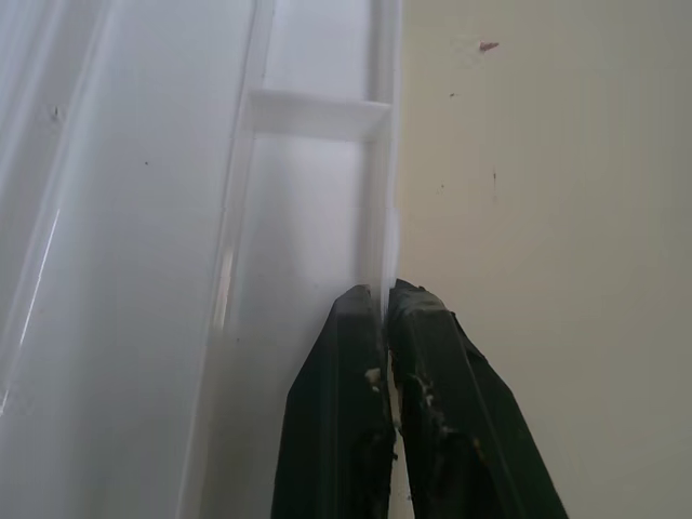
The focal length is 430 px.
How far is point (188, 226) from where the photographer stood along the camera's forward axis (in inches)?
4.20

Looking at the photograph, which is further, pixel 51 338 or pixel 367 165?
pixel 367 165

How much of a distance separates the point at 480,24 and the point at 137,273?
123 millimetres

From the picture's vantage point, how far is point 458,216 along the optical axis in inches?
4.43

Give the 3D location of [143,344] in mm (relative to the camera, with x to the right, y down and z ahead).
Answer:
(-47, 19, 98)

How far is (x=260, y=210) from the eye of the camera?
11.0cm

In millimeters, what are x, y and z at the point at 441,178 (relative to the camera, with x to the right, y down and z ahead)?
(26, -22, 113)

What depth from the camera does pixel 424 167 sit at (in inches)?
4.40

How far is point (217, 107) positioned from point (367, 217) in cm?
5.1

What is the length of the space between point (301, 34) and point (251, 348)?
9.4 cm

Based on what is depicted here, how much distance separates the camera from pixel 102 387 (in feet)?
0.309

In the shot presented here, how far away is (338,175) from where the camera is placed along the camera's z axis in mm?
116

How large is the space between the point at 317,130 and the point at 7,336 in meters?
0.090

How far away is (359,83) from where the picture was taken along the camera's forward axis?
126mm

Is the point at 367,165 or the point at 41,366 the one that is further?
the point at 367,165

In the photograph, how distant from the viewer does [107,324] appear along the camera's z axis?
9.8 cm

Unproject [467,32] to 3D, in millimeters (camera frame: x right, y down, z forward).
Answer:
(37, -70, 128)

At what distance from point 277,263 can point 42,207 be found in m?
0.059

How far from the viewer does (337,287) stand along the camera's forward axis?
0.107 m

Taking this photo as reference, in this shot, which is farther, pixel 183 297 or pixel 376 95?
pixel 376 95

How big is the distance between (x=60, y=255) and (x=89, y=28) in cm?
6.6
